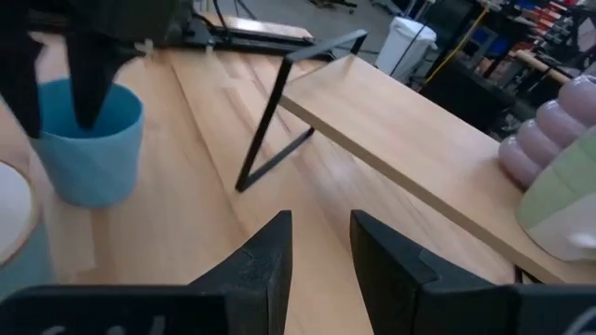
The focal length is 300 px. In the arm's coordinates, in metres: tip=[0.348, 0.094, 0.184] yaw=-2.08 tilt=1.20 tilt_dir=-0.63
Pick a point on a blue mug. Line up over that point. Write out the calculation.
Blue mug: pixel (89, 157)
Going straight down, the gripper lands: below the image
Offset right in the image ≈ -0.149 m
Offset up in the image ≈ 0.119 m
Image right, in the arm's axes = (cos(yaw), sin(yaw)) = (cos(-2.08), sin(-2.08)) = (-0.487, -0.873)
Image up, in the arm's axes = (-sin(yaw), cos(yaw)) = (0.873, -0.487)
Move = offset right × image right + offset up × image up = -0.149 × (-0.487, -0.873) + 0.119 × (0.873, -0.487) = (0.176, 0.072) m
New position = tip + move = (0.348, 0.094) + (0.176, 0.072) = (0.524, 0.166) m
Length of the move = √(0.176² + 0.072²) = 0.190 m
Lined up to begin with (within 0.02 m)? 0.190 ≥ 0.02, so no
